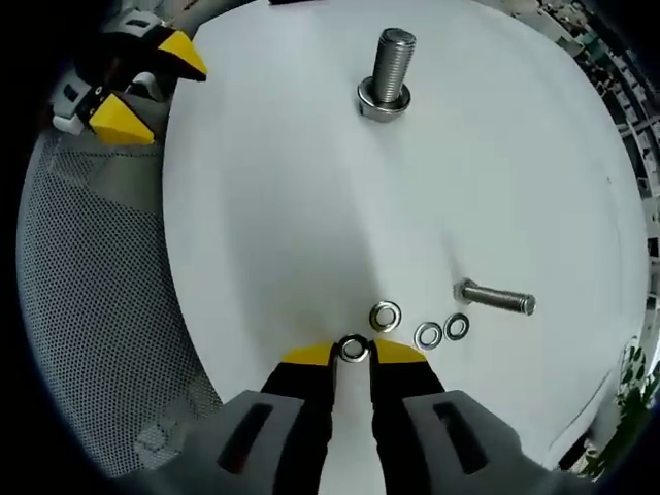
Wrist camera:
What's the camera's distance to point (481,90)? Tell me briefly.
Answer:
That's 6 inches.
what is distance of point (329,93) to the camera
Tell me briefly.
Answer:
Roughly 5 inches from the viewpoint.
Which is more close to camera, point (425,418) or point (221,249)? Tell me briefly.
Answer:
Going with point (425,418).
Say the depth of point (492,333). Tell me briefly.
Answer:
Depth: 5 inches.
Estimate the distance that separates point (221,249) and point (198,386). Tell me briefly.
Answer:
Estimated: 5 inches.
From where this photo was taken, how far away is point (198,386)? Tell me briefly.
Answer:
Around 5 inches.
Now find how far point (425,418) is from point (492,333). Tell me briefly.
Answer:
~5 inches
Tell me how far into the scene point (523,210) sits, measured from the camera. Tell me briefly.
Answer:
Looks like 5 inches.
